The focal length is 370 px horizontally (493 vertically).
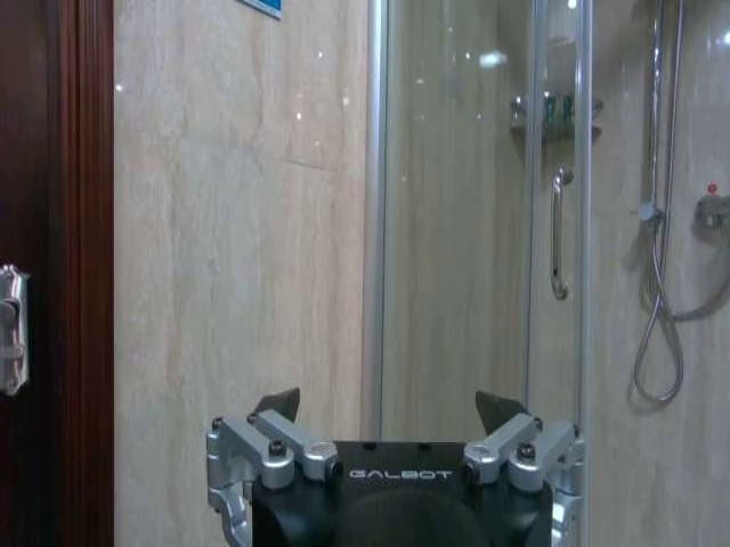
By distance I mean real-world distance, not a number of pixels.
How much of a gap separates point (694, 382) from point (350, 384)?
105.6 cm

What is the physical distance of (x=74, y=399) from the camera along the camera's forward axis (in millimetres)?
536

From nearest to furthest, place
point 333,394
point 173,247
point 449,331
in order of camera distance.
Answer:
1. point 173,247
2. point 449,331
3. point 333,394

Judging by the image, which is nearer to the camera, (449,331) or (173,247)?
(173,247)

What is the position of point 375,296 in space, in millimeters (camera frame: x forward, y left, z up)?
(878, -10, -39)

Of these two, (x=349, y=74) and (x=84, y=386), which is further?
(x=349, y=74)

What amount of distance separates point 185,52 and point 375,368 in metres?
0.611

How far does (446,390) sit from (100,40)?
0.730 m

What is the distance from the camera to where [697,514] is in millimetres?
1108

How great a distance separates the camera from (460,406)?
715mm

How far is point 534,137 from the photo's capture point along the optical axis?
2.030ft

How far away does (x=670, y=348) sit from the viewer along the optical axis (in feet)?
3.818

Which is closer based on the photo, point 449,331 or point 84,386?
point 84,386

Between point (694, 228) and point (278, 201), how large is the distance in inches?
48.38

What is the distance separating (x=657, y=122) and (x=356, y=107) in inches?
39.88

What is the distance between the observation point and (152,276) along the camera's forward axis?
609 millimetres

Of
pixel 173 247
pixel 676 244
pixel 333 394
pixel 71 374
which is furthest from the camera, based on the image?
pixel 676 244

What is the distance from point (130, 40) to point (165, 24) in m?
0.061

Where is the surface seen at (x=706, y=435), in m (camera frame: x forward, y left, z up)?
(1.093, -0.992, -0.361)

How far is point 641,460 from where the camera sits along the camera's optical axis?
121.5 cm

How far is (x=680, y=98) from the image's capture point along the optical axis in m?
1.153

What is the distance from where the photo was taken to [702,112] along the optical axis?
3.657 ft

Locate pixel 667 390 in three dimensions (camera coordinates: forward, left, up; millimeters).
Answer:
(1165, -936, -277)
